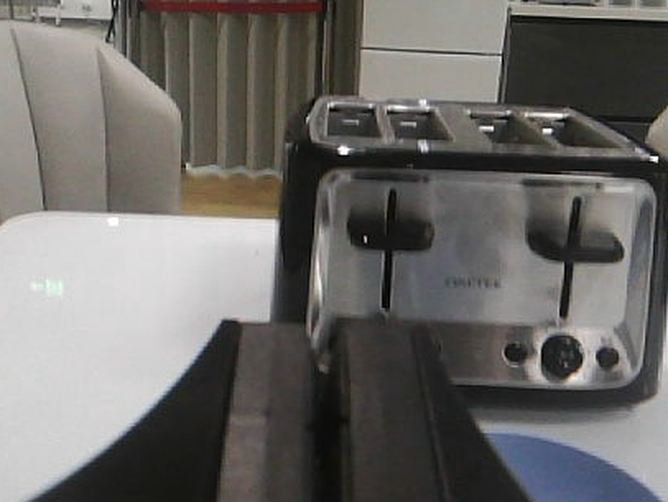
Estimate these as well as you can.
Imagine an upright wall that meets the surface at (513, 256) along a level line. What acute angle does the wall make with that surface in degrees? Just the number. 0
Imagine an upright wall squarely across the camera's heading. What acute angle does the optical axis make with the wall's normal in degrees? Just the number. 19
